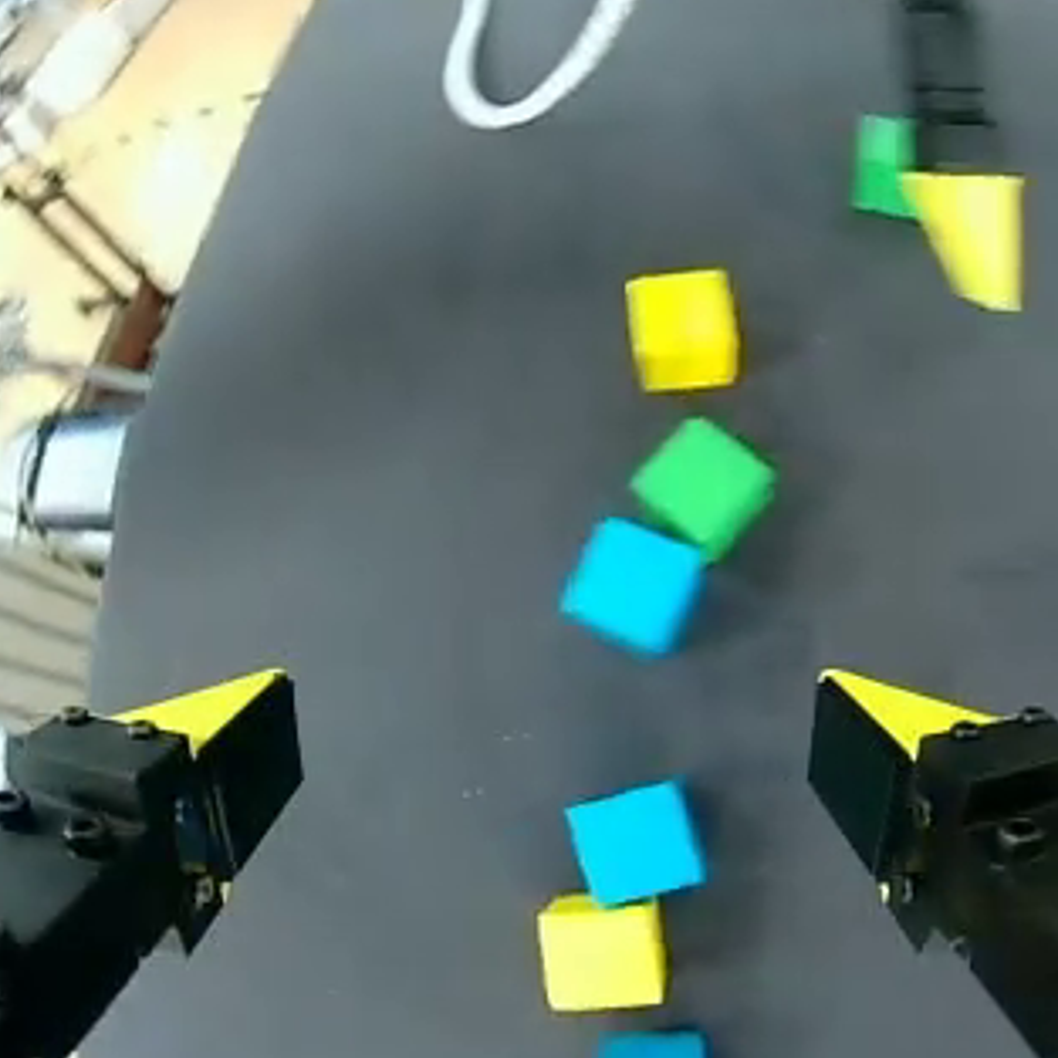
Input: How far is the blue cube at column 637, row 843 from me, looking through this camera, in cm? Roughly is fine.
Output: 17 centimetres.
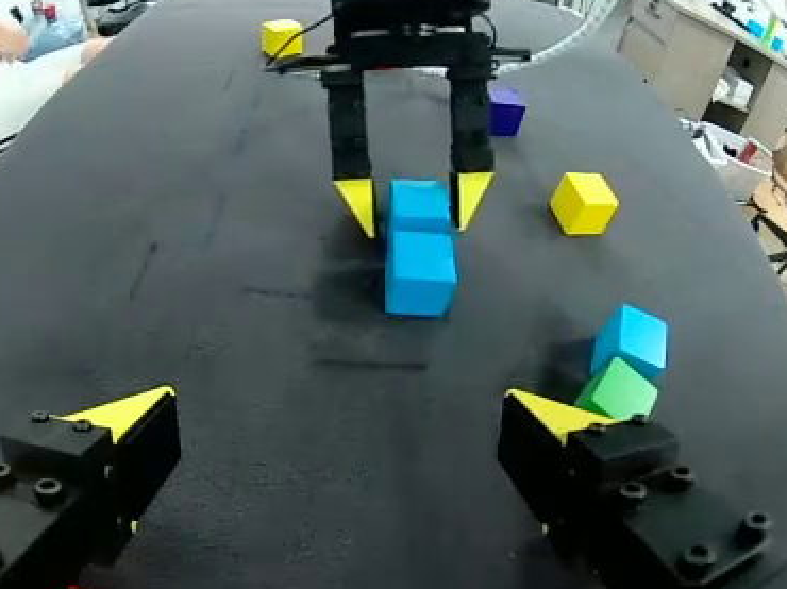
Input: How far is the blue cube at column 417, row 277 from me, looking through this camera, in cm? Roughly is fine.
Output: 20 centimetres.
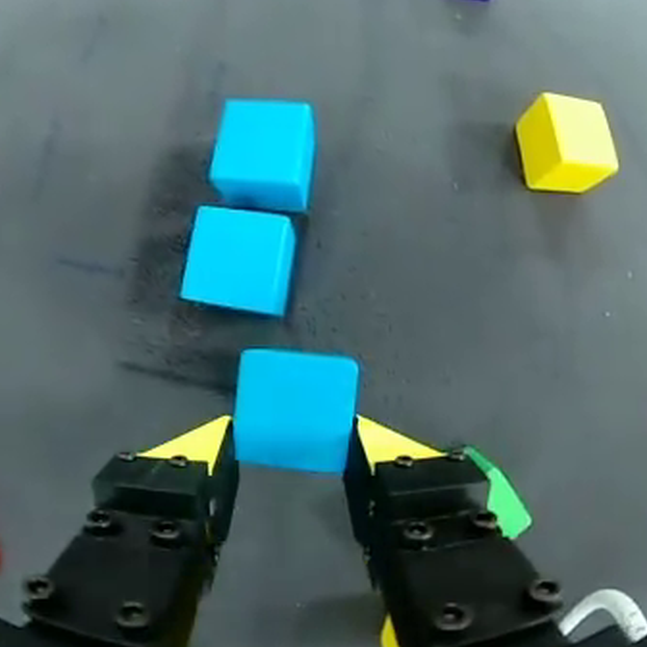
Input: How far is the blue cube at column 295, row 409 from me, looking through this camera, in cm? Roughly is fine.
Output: 10 centimetres.
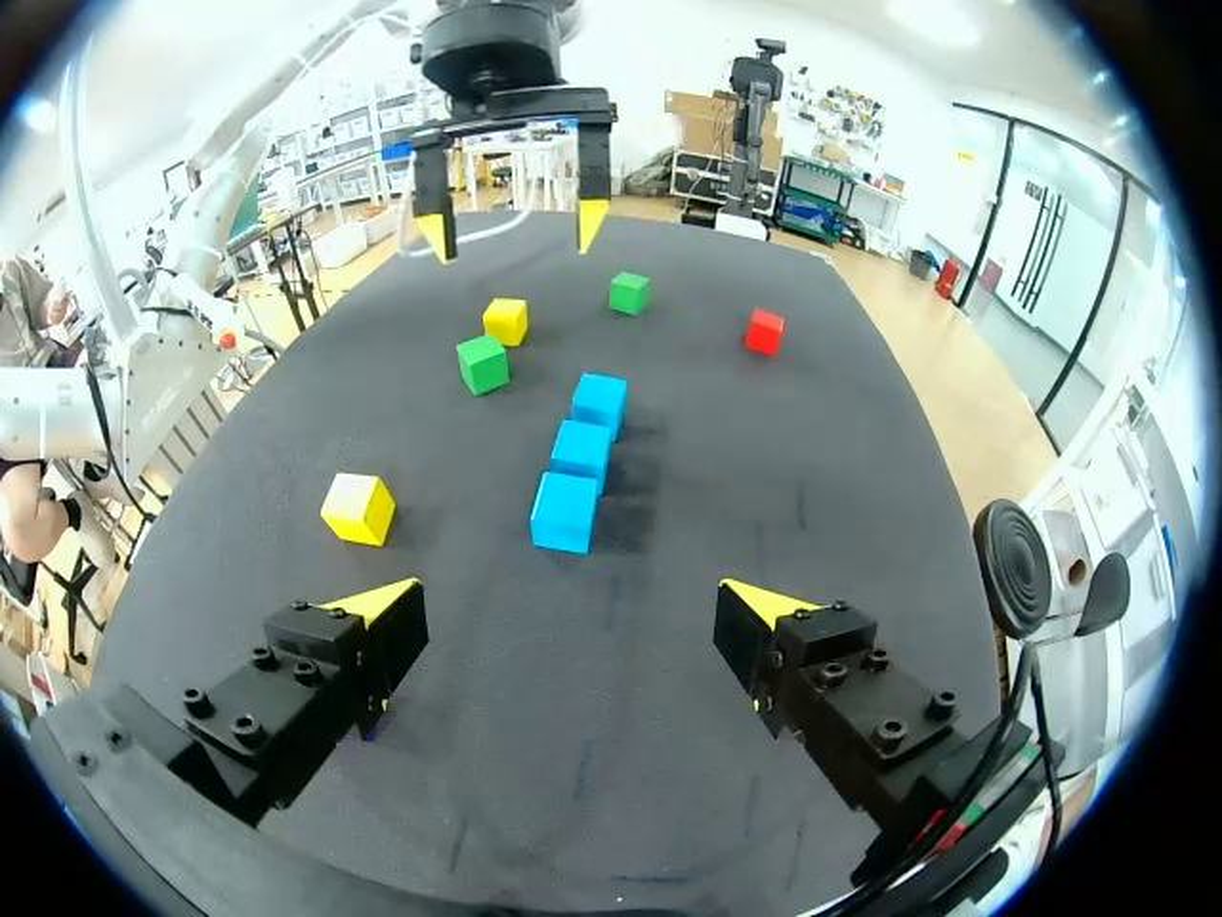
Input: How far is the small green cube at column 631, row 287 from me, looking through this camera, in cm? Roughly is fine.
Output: 36 centimetres.
